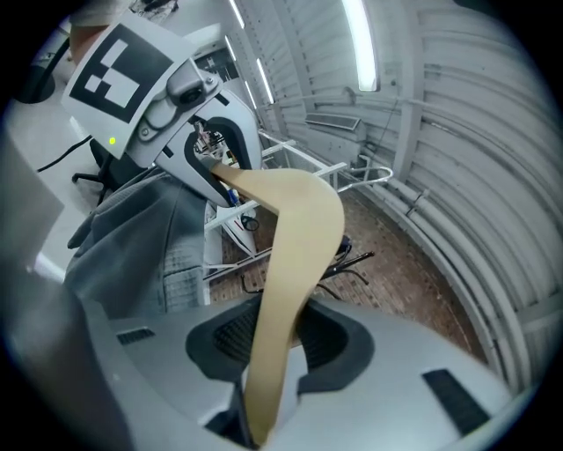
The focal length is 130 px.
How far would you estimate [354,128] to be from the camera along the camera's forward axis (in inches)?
47.79

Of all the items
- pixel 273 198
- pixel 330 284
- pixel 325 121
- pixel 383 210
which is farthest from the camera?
pixel 325 121

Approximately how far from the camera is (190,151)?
0.345ft

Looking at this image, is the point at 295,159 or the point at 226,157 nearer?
the point at 295,159

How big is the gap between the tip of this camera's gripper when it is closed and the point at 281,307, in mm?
30

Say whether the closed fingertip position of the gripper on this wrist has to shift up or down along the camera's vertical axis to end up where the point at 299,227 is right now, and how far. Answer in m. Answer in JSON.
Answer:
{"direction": "up", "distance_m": 0.051}

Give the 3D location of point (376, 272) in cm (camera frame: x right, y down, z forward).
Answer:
(81.5, 41.5, 98.5)

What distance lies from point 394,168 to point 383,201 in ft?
1.178

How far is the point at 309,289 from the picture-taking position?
0.258 feet

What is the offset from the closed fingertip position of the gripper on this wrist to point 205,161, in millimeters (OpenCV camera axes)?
(-100, -141, 53)

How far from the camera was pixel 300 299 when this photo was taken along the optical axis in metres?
0.077

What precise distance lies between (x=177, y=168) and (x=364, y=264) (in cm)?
133.3

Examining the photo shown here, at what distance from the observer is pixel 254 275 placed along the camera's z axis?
1277mm

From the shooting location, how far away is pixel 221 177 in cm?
13.9

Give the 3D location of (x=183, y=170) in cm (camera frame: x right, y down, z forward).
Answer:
(-9.4, -5.2, 10.4)

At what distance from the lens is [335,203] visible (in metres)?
0.099

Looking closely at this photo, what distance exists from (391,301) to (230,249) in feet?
5.651

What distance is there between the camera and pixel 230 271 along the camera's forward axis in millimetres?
1371

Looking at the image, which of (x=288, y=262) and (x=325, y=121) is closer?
(x=288, y=262)

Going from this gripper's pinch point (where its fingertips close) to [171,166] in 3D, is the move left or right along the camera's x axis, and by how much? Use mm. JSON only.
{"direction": "left", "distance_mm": 95}

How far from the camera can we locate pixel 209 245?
1319mm

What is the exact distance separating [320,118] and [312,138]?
423 mm

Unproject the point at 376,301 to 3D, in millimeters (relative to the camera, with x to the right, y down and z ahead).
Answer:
(753, 611, 843)

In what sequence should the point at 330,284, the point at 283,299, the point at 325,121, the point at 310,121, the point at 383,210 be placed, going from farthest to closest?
1. the point at 310,121
2. the point at 325,121
3. the point at 383,210
4. the point at 330,284
5. the point at 283,299

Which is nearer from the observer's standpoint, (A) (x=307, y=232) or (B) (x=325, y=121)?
(A) (x=307, y=232)

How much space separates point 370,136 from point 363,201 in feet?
2.847

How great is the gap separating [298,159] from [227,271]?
1.352 m
